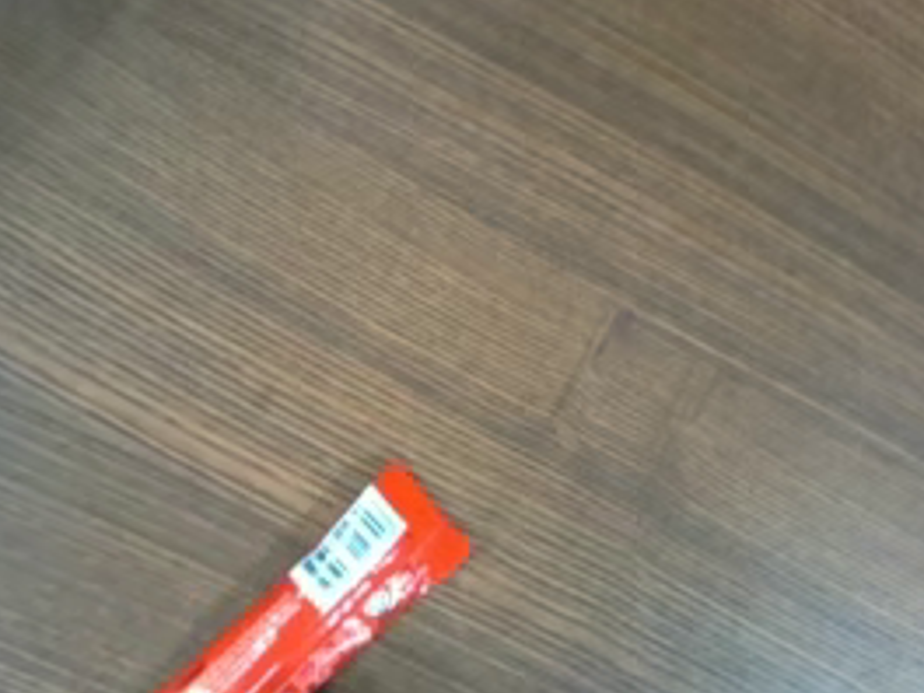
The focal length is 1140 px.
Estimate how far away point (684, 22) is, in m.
0.337
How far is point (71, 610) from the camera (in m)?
0.301
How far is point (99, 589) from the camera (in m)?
0.303
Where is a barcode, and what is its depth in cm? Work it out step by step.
Pixel: (369, 526)
Endpoints: (309, 597), (388, 508)
Size in pixels = sqrt((388 - 309)^2 + (597 - 508)^2) = 119 px
Physical size: about 3.2 cm
Depth = focal length * physical size / size in pixels = 1140 * 3.2 / 119 = 30.7 cm
